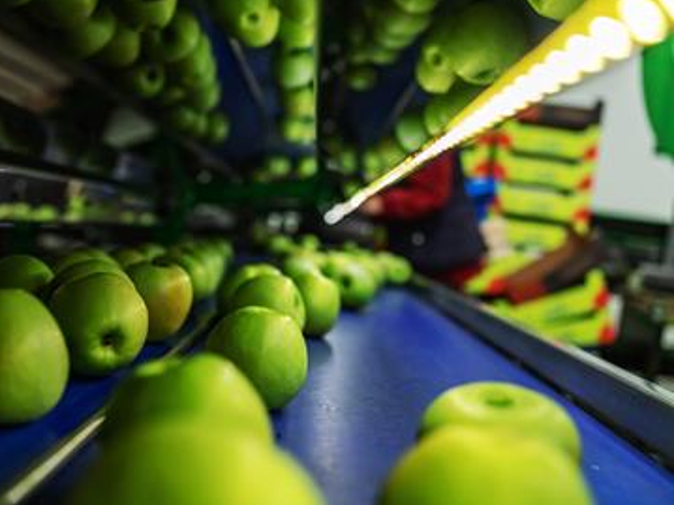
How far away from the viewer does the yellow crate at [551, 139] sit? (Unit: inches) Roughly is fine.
~161 in
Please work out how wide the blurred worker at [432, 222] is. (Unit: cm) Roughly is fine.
~43 cm
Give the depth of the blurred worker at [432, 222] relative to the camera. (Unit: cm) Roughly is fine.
~370 cm
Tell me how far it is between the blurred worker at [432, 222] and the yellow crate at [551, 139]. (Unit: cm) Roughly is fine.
~92 cm
